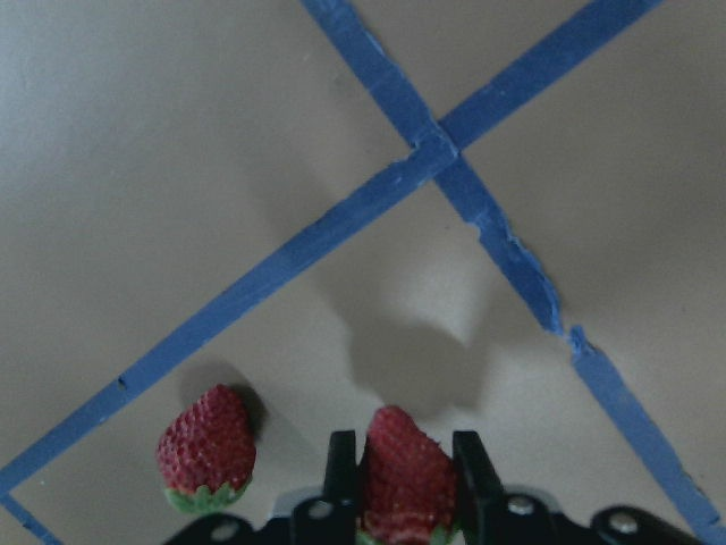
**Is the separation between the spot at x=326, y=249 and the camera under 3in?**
no

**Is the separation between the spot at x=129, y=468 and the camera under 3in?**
no

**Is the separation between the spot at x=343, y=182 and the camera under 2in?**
no

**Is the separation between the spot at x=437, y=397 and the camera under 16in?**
yes

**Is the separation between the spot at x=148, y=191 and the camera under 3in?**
no

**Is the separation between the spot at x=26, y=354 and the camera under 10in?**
yes

